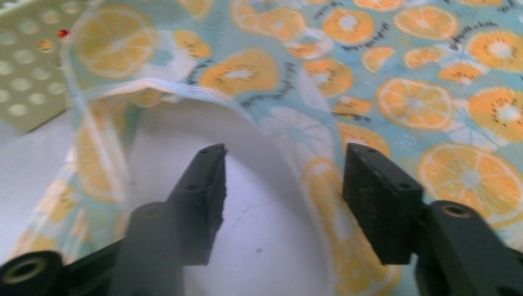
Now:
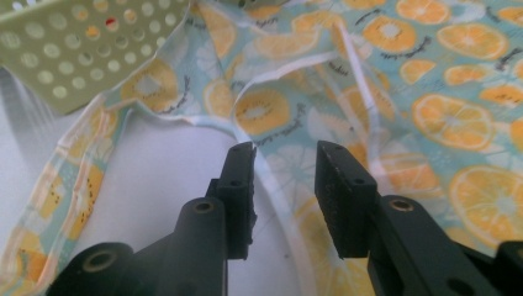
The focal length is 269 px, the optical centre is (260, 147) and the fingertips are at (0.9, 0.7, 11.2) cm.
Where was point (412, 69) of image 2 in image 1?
[373, 57]
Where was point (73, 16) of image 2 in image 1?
[22, 32]
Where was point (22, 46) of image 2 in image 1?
out of view
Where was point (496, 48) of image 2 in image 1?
[449, 28]
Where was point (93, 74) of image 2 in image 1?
[51, 89]
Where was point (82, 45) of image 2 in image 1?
[35, 60]
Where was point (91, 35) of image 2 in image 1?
[45, 49]
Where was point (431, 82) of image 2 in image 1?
[391, 67]
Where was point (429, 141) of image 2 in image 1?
[396, 126]
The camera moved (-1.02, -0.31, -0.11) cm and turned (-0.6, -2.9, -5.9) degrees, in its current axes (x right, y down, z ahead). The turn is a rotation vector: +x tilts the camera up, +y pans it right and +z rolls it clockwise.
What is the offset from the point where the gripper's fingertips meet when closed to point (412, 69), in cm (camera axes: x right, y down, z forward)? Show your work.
Same point in image 1: (373, 57)
Lens distortion: small
Corrected for the turn = (373, 57) rotated by (0.6, 2.9, 5.9) degrees = (399, 65)
Shift in x = 399 - 412 = -13 px
Pixels from centre = 399 - 260 = 139 px
Depth = (focal length × move right - pixels from centre × move ahead) / shift = (269 × (-1.02) - 139 × (-0.11)) / (-13) = (-274.38 - (-15.29)) / (-13) = -259.09 / (-13) = 19.9 cm
Right of the camera = (x - centre x) × depth / focal length = (412 - 260) × 19.9 / 269 = 11.2 cm
Down from the camera = (y - centre y) × depth / focal length = (69 - 147) × 19.9 / 269 = -5.8 cm
Offset = (right, down, depth) - fingertips = (11.2, -5.8, 19.9) - (0.9, 0.7, 11.2) = (10.3, -6.5, 8.7) cm
Would closing now pinch that exact spot? no
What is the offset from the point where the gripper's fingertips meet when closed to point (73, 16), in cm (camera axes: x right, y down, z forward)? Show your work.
Same point in image 1: (22, 32)
Lens distortion: small
Corrected for the turn = (22, 32) rotated by (0.6, 2.9, 5.9) degrees = (57, 11)
Shift in x = 57 - 73 = -16 px
Pixels from centre = 57 - 260 = -203 px
Depth = (focal length × move right - pixels from centre × move ahead) / shift = (269 × (-1.02) - (-203) × (-0.11)) / (-16) = (-274.38 - 22.33) / (-16) = -296.71 / (-16) = 18.5 cm
Right of the camera ≈ -13.0 cm
Down from the camera ≈ -9.1 cm
Offset = (right, down, depth) - fingertips = (-13.0, -9.1, 18.5) - (0.9, 0.7, 11.2) = (-13.9, -9.8, 7.3) cm
Would closing now pinch that exact spot? no
